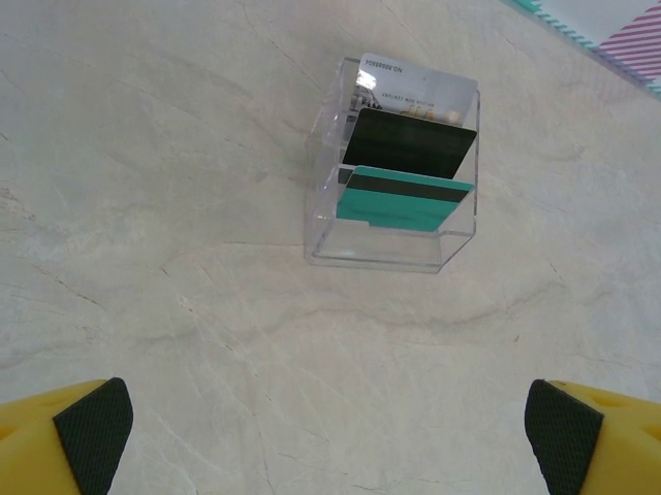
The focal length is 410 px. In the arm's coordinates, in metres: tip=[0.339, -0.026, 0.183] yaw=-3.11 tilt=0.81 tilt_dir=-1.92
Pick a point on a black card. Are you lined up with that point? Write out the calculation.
Black card: at (408, 144)
Going straight down, the gripper lands at: (227, 380)
Error right in the image ≈ 0.099 m
Error up in the image ≈ 0.144 m
Image right, in the arm's axes = (cos(yaw), sin(yaw)) = (cos(-3.11), sin(-3.11)) = (-1.000, -0.032)
Image up, in the arm's axes = (-sin(yaw), cos(yaw)) = (0.032, -1.000)
Move = error right · image right + error up · image up = 0.099 · (-1.000, -0.032) + 0.144 · (0.032, -1.000) = (-0.094, -0.147) m
New position = tip + move = (0.339, -0.026) + (-0.094, -0.147) = (0.245, -0.173) m
Distance to move = √((-0.094)² + (-0.147)²) = 0.174 m
Lined up (within 0.02 m)? 0.174 ≥ 0.02, so no
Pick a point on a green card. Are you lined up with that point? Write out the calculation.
Green card: at (398, 201)
Going straight down, the gripper lands at: (227, 380)
Error right in the image ≈ 0.101 m
Error up in the image ≈ 0.113 m
Image right, in the arm's axes = (cos(yaw), sin(yaw)) = (cos(-3.11), sin(-3.11)) = (-1.000, -0.032)
Image up, in the arm's axes = (-sin(yaw), cos(yaw)) = (0.032, -1.000)
Move = error right · image right + error up · image up = 0.101 · (-1.000, -0.032) + 0.113 · (0.032, -1.000) = (-0.097, -0.116) m
New position = tip + move = (0.339, -0.026) + (-0.097, -0.116) = (0.242, -0.142) m
Distance to move = √((-0.097)² + (-0.116)²) = 0.151 m
Lined up (within 0.02 m)? 0.151 ≥ 0.02, so no
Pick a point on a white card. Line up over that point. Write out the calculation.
White card: at (418, 87)
Going straight down, the gripper lands at: (227, 380)
Error right in the image ≈ 0.102 m
Error up in the image ≈ 0.179 m
Image right, in the arm's axes = (cos(yaw), sin(yaw)) = (cos(-3.11), sin(-3.11)) = (-1.000, -0.032)
Image up, in the arm's axes = (-sin(yaw), cos(yaw)) = (0.032, -1.000)
Move = error right · image right + error up · image up = 0.102 · (-1.000, -0.032) + 0.179 · (0.032, -1.000) = (-0.096, -0.182) m
New position = tip + move = (0.339, -0.026) + (-0.096, -0.182) = (0.243, -0.208) m
Distance to move = √((-0.096)² + (-0.182)²) = 0.206 m
Lined up to begin with (within 0.02 m)? 0.206 ≥ 0.02, so no
